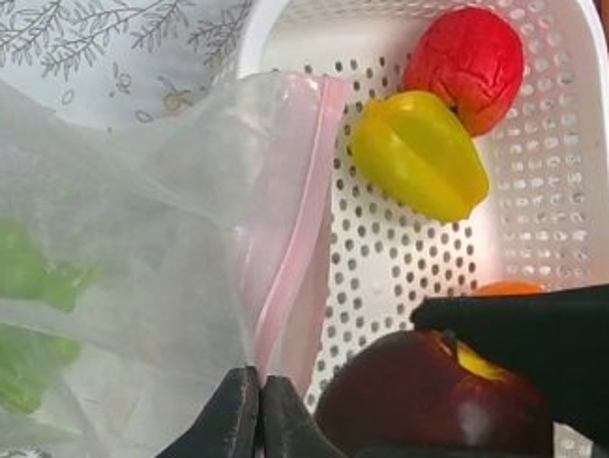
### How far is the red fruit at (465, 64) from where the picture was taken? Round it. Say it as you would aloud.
Sixteen inches.

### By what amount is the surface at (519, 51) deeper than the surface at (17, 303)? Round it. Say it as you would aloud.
Four inches.

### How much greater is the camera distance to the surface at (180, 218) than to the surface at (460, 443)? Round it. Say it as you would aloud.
Five inches.

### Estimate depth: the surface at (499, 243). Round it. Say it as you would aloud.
Twenty inches.

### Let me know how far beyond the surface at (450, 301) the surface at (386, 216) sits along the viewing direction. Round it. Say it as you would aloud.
Eight inches.

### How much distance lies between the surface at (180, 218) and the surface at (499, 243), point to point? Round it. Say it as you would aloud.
Ten inches.

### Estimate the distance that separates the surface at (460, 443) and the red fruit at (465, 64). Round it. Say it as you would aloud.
Ten inches.

